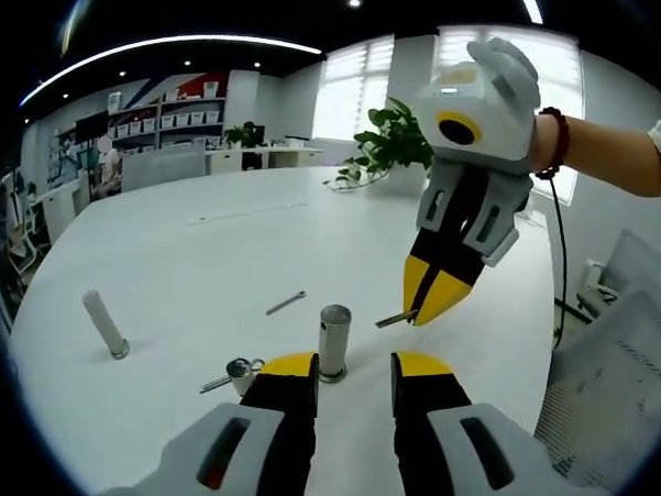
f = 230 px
Please compute the straight-line distance between the loose cotter pin located at (283,304) and the surface at (241,333).
Options: 12.4 cm | 2.7 cm | 5.8 cm
-> 5.8 cm
Please compute the straight-line distance between the surface at (472,117) and the surface at (292,85).
Options: 554.1 cm | 55.9 cm | 120.0 cm | 257.9 cm
-> 554.1 cm
Please compute the straight-line distance between the surface at (390,83) and the surface at (171,158).
Options: 276.8 cm | 139.6 cm
-> 276.8 cm
Please compute the straight-line distance between the surface at (300,327) and the surface at (348,117).
Options: 193.3 cm | 371.2 cm | 712.9 cm | 1368.9 cm
-> 371.2 cm
More than 30 cm between the camera and the loose cotter pin located at (283,304)?
Options: Yes | No
-> No
Next: the surface at (348,117) or the surface at (300,327), which is closer to the camera?
Options: the surface at (348,117) | the surface at (300,327)
-> the surface at (300,327)
